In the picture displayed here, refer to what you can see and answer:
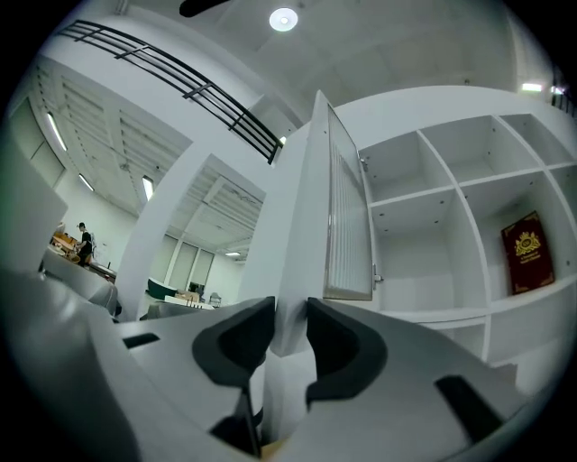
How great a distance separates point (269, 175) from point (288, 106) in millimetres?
2552

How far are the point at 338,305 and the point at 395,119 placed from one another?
1317mm

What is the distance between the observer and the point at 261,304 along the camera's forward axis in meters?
0.092

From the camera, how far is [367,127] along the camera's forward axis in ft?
2.917

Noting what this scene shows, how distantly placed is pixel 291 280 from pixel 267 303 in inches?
1.11

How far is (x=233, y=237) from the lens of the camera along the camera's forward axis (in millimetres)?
4428

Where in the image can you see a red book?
(527, 254)

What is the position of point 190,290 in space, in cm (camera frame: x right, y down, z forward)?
(-454.9, 271.4, 510.6)

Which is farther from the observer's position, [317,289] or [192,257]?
[192,257]

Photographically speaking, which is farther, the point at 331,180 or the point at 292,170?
the point at 292,170

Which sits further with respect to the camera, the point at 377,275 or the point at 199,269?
the point at 199,269

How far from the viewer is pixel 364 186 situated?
0.410 meters

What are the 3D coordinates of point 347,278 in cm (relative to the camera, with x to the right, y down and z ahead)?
(7.8, 6.6, 17.3)

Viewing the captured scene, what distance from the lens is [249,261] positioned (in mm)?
1299

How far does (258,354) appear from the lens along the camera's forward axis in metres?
0.072

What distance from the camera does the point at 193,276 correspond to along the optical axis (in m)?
5.373

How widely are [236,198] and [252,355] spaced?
8.245 feet

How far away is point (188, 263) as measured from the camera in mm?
5406
